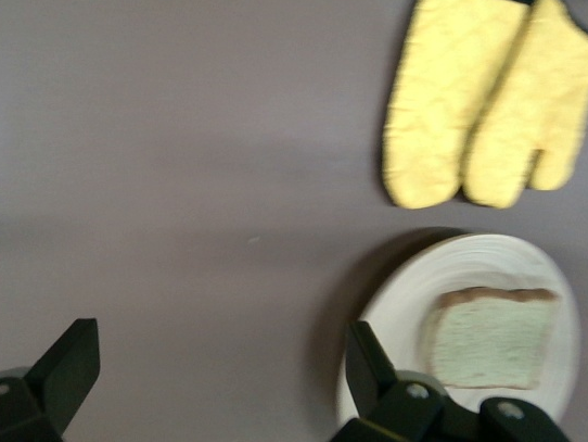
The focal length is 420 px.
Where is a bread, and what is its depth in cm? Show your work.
Position in the image: (485, 333)
Opposite edges: (488, 387), (491, 289)
Size in pixels = √((491 − 488)² + (387 − 289)²) = 98 px
Physical size ≈ 11.0 cm
Depth = focal length × physical size / size in pixels = 420 × 11.0 / 98 = 47.1 cm
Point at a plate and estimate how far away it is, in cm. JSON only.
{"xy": [473, 260], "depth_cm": 43.5}
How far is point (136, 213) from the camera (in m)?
0.365
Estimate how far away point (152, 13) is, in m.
0.352
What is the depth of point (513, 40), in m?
0.432
